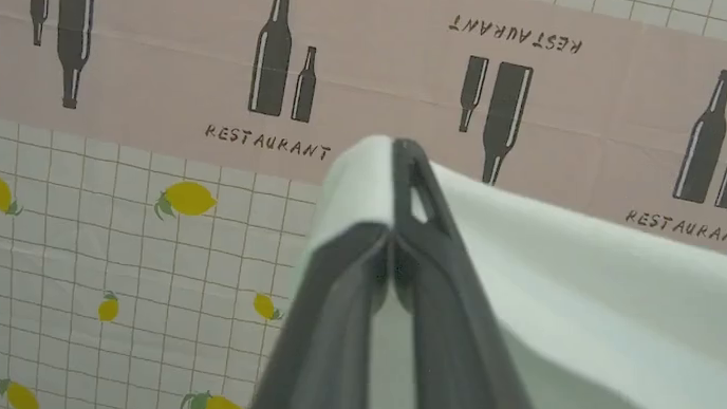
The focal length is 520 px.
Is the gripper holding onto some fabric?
Yes, a pale cloth.

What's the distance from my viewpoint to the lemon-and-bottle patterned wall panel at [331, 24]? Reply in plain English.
Around 0.66 m.

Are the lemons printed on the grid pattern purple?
No, the printed lemons are yellow.

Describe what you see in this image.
A dark gripper pinches a pale, smooth cloth above a patterned covering with lemons on a grid and a pinkish band of bottles and lettering.

